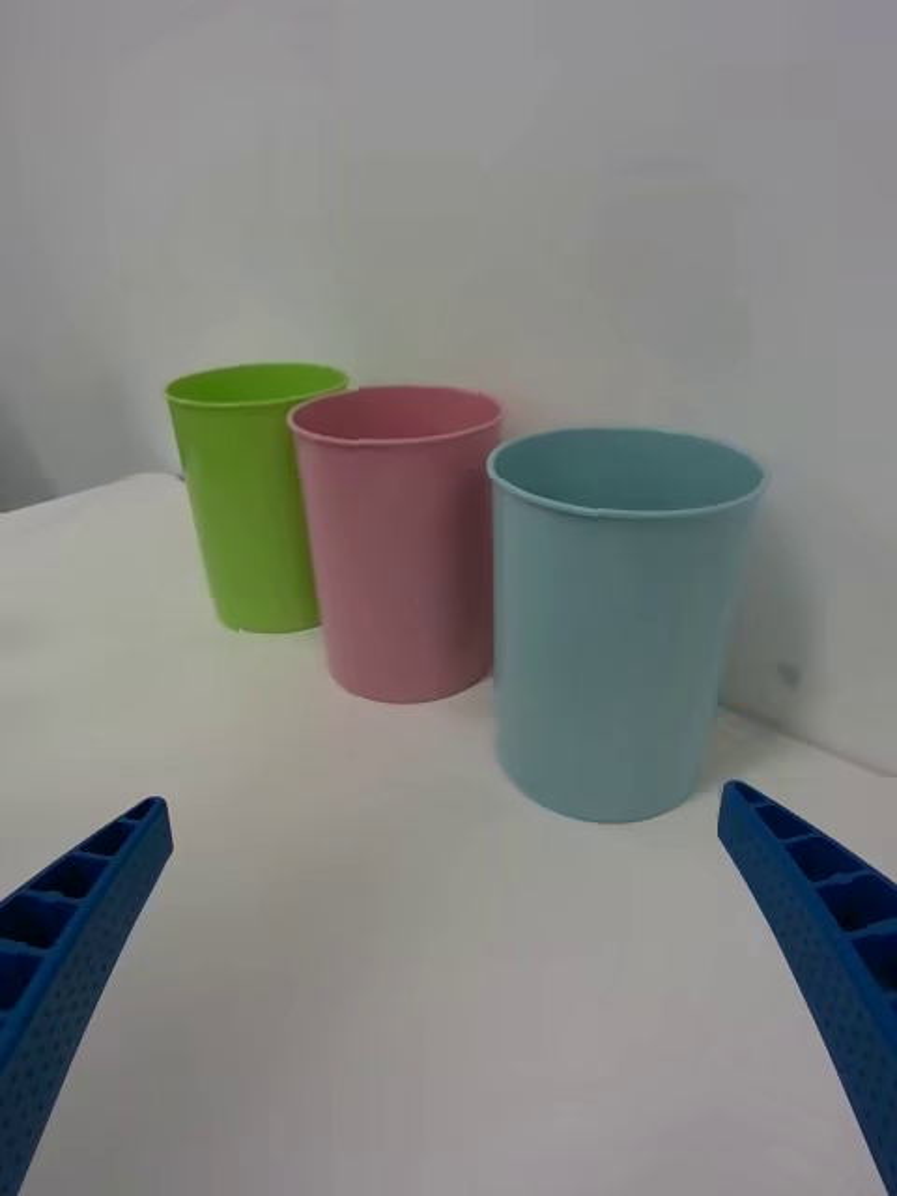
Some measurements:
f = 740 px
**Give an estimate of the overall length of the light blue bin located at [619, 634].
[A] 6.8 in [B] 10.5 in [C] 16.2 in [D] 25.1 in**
[B] 10.5 in

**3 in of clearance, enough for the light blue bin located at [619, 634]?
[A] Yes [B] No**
[B] No

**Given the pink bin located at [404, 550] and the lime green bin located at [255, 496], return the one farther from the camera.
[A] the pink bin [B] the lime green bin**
[B] the lime green bin

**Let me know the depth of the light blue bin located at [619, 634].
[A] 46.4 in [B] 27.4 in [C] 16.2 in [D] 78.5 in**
[C] 16.2 in

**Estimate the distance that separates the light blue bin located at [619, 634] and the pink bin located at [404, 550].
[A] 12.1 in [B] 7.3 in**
[B] 7.3 in

